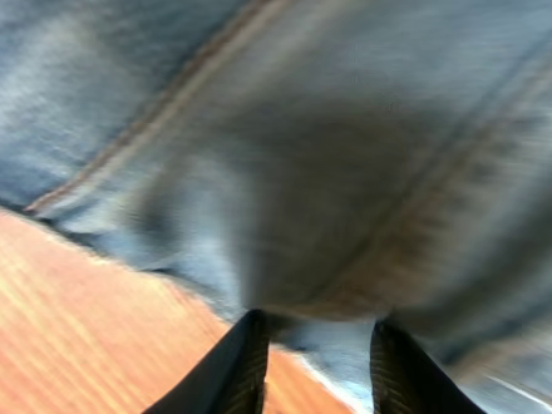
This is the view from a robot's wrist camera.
[INFO] required lateral move for the jeans at (361, 142): right
[INFO] Vertical end effector aim correction toward the jeans at (361, 142) (wrist cam): up
[INFO] TCP approach distance the jeans at (361, 142) (cm): 2.0
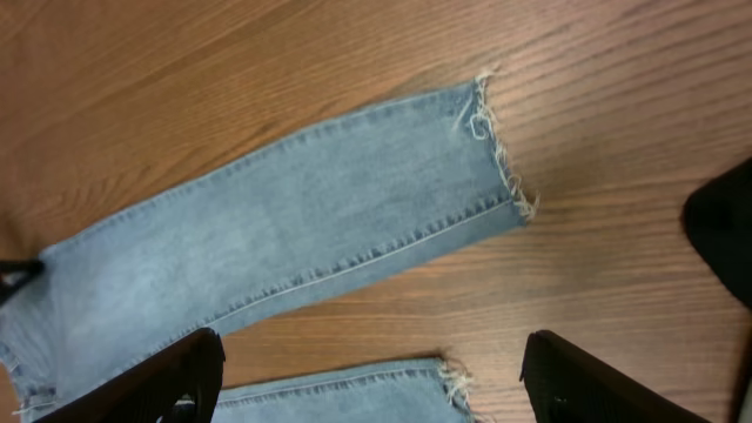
[INFO] TCP approach distance the jeans at (374, 192) (cm): 25.1
